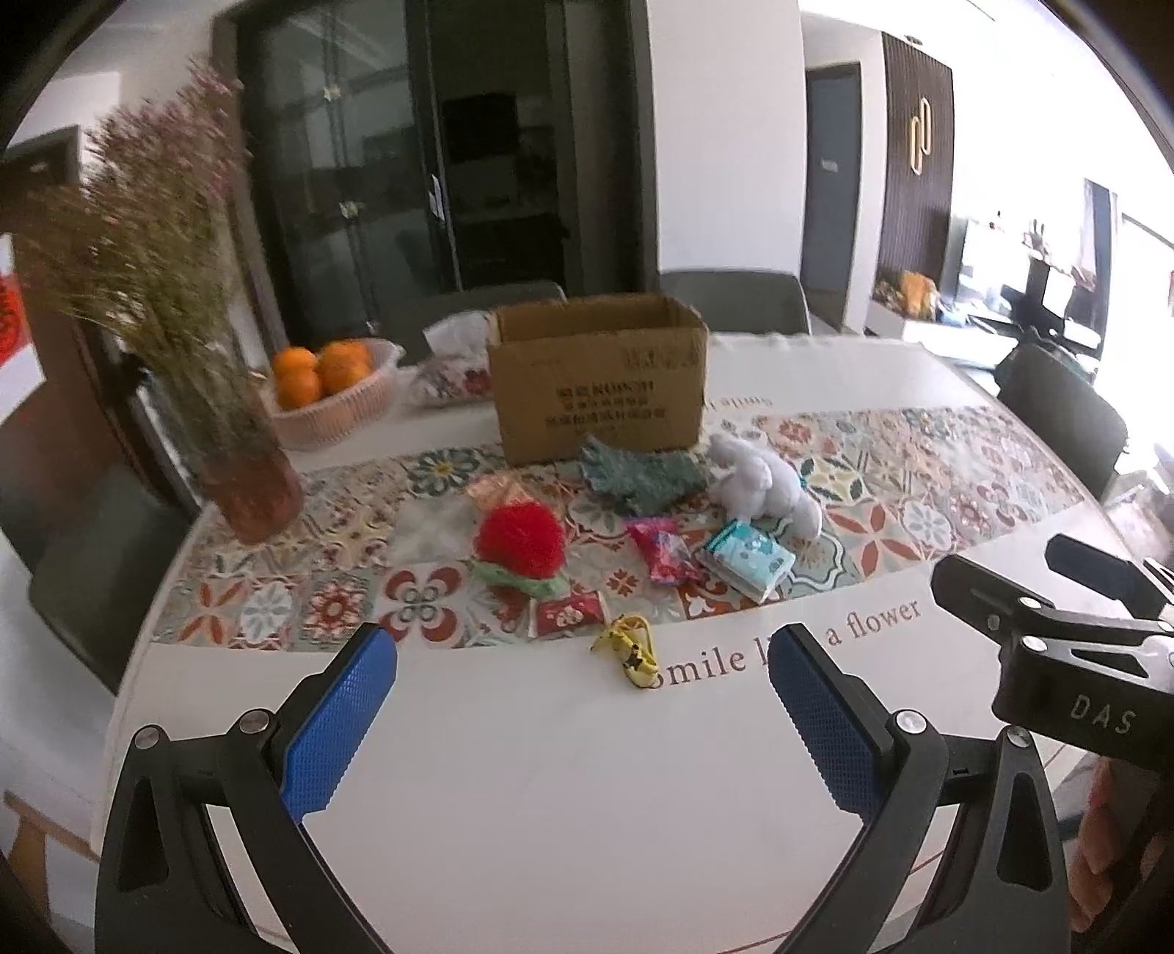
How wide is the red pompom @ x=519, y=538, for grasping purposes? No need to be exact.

Best guess: 7 centimetres.

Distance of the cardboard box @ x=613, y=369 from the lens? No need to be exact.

Its depth is about 45 centimetres.

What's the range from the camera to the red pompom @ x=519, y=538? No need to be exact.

Around 35 centimetres.

